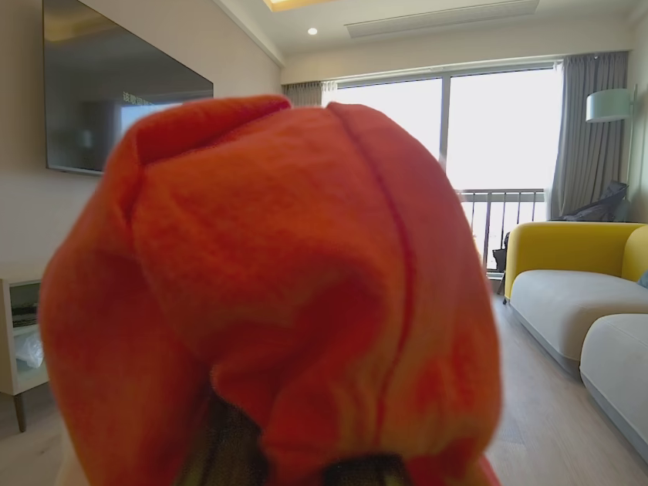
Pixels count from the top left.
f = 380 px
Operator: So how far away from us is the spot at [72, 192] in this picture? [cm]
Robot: 161.0
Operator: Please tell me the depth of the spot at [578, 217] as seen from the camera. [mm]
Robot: 2912
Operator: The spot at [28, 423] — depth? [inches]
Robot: 47.6
